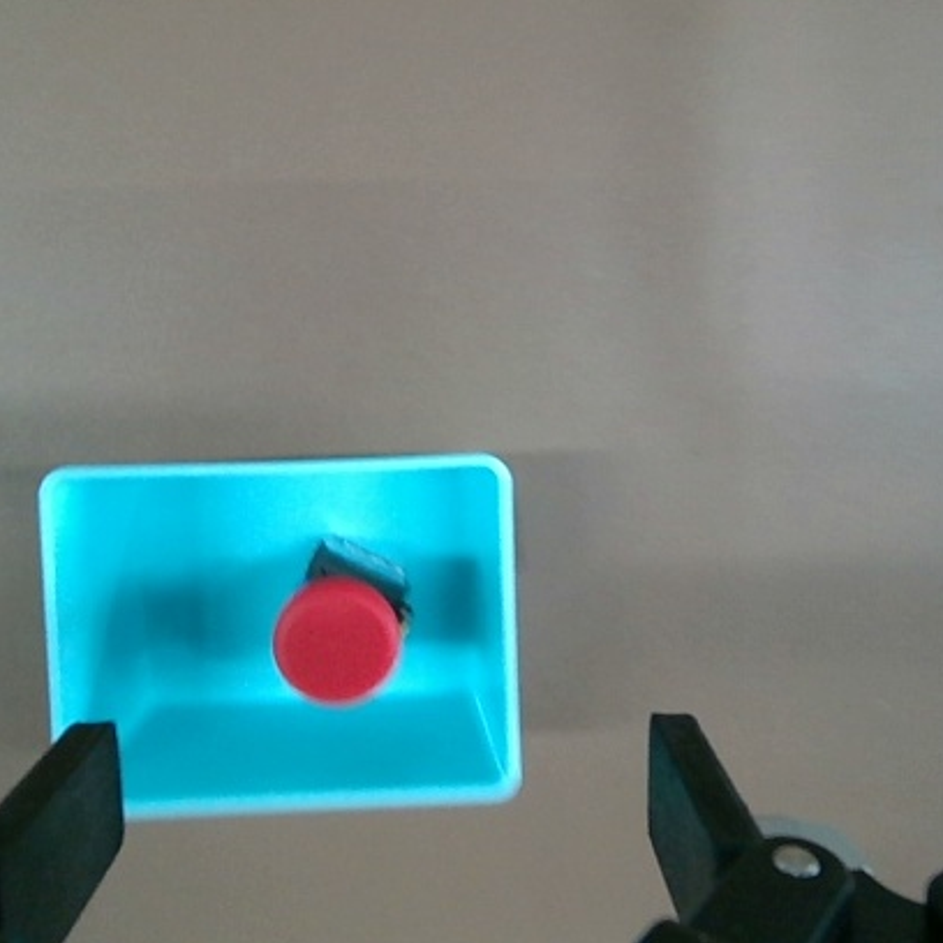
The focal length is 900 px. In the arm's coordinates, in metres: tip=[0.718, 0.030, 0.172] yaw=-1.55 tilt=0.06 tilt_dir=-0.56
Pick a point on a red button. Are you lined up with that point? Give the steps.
Red button: pixel (338, 634)
Spot straight below the gripper: (405, 546)
Error right in the image ≈ -0.018 m
Error up in the image ≈ -0.008 m
Image right, in the arm's axes = (cos(yaw), sin(yaw)) = (cos(-1.55), sin(-1.55)) = (0.021, -1.000)
Image up, in the arm's axes = (-sin(yaw), cos(yaw)) = (1.000, 0.021)
Move = error right × image right + error up × image up = -0.018 × (0.021, -1.000) + (-0.008) × (1.000, 0.021) = (-0.008, 0.018) m
New position = tip + move = (0.718, 0.030) + (-0.008, 0.018) = (0.710, 0.048) m
Length of the move = √((-0.008)² + 0.018²) = 0.01970 m
Lined up (within 0.02 m)? 0.01970 < 0.02, so yes
